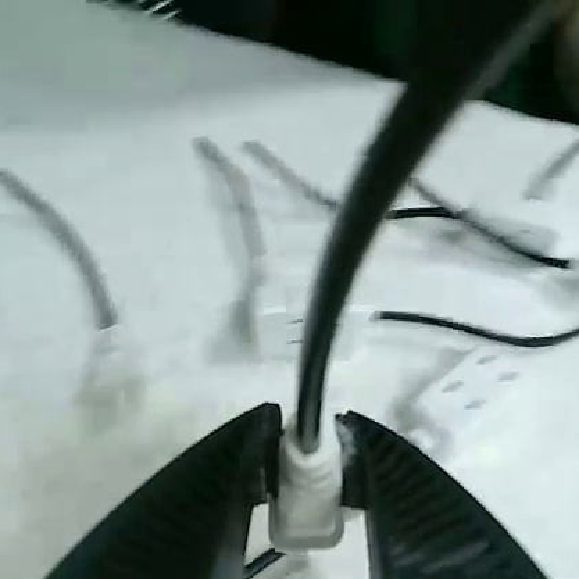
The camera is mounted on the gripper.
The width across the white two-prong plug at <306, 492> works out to 0.012 m.
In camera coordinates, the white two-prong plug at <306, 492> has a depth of 0.122 m.
